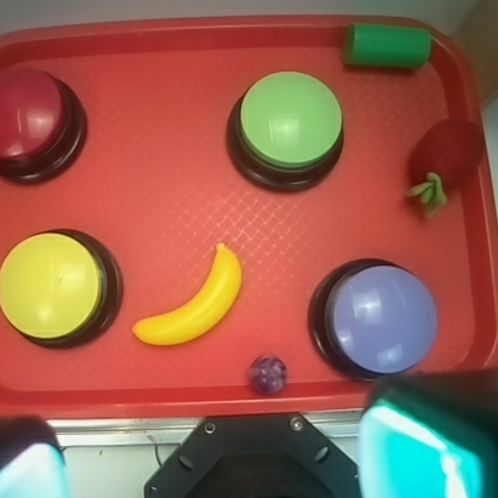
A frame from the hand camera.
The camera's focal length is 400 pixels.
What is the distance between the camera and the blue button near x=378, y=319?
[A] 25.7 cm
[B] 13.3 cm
A
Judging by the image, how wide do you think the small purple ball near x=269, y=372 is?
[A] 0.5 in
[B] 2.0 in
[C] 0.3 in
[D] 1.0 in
D
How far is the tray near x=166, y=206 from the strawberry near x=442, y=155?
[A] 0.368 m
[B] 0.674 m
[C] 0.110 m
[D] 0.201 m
D
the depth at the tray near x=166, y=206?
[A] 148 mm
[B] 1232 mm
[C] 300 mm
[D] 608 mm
C
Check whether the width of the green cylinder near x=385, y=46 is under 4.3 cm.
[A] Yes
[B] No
A
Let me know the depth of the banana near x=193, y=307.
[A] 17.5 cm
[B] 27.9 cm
B
